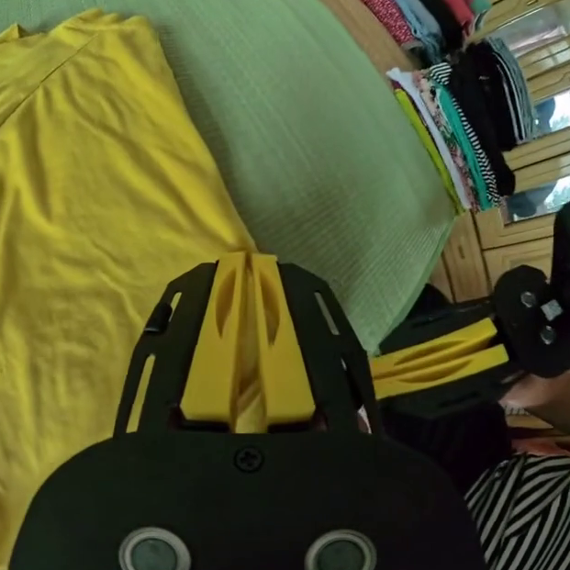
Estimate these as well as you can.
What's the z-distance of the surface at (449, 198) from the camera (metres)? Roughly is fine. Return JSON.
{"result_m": 0.67}

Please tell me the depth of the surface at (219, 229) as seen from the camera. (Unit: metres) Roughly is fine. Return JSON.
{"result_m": 0.21}

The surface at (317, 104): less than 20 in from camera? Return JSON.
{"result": true}

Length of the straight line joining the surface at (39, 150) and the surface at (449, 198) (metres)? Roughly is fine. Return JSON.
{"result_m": 0.88}

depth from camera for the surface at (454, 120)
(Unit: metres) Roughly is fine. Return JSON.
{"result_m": 0.54}

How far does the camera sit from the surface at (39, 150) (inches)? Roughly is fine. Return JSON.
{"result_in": 5}

